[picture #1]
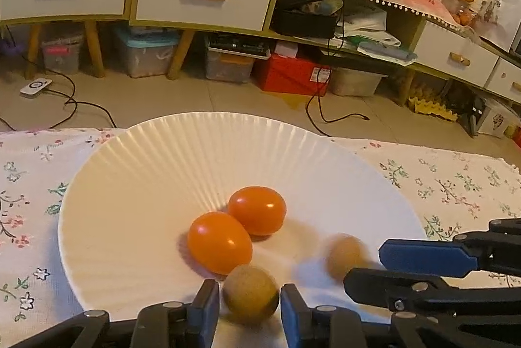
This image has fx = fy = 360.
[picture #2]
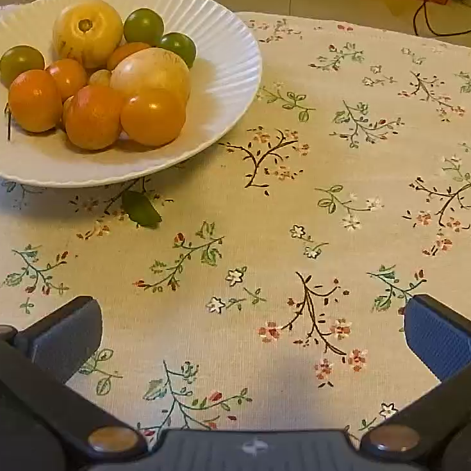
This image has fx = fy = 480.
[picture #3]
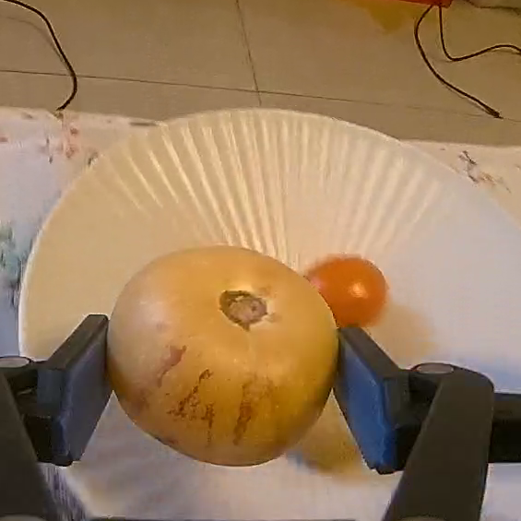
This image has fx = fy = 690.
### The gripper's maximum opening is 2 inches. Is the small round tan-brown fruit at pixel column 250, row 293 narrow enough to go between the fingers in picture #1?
Yes

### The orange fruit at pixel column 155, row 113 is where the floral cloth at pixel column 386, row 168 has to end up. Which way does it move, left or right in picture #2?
Left

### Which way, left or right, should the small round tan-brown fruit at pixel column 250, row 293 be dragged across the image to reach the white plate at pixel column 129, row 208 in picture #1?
Left

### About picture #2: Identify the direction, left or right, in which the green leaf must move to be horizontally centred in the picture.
Right

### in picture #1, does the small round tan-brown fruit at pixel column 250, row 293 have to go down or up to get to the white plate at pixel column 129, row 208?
Up

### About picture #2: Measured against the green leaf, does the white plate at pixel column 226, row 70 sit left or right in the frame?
Right

